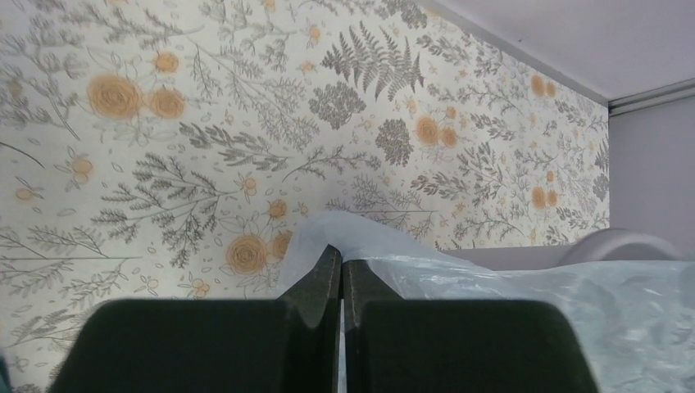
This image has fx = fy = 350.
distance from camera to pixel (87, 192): 28.8 cm
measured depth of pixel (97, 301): 28.6 cm
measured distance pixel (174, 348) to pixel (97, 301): 32.6 cm
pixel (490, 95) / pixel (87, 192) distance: 54.0 cm
